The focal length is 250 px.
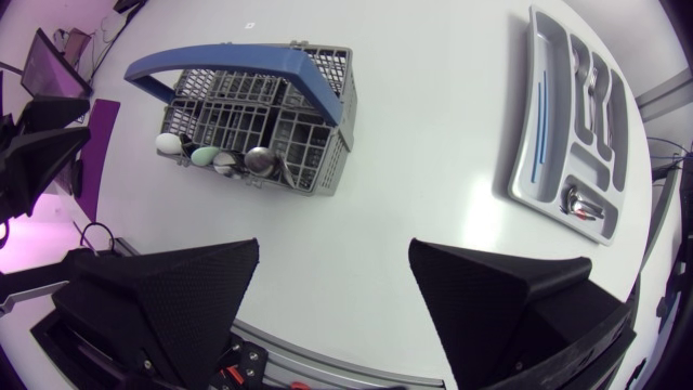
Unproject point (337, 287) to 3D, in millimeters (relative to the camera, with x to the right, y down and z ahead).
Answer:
(1, 144, 316)

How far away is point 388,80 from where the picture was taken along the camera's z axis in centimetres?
33.1

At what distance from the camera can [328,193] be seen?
0.964 ft

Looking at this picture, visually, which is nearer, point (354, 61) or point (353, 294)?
point (353, 294)

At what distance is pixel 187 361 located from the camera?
0.050 meters

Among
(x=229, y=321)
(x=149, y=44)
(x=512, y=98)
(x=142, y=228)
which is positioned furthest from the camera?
(x=149, y=44)

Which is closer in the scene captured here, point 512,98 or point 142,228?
point 512,98

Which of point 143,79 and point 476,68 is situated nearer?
point 143,79

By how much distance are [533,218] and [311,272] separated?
1.105 feet

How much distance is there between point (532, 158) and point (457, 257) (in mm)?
332

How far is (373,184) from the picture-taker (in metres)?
0.321

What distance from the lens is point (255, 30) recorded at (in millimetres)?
382

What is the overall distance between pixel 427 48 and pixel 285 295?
43.2 cm

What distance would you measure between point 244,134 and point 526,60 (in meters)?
0.460

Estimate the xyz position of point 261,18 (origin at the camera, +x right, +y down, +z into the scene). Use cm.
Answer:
(-14.5, -31.6, 38.3)

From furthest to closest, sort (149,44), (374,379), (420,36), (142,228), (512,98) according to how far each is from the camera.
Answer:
(149,44) → (142,228) → (420,36) → (512,98) → (374,379)

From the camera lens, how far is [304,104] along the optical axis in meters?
0.221

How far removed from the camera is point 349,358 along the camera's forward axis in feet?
0.993

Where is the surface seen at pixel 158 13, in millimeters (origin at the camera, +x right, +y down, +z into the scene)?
(-548, -521, 470)

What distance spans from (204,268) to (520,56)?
49.3 centimetres

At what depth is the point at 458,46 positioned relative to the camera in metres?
0.317

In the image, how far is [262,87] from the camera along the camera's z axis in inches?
8.98

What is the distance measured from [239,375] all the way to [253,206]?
0.281m
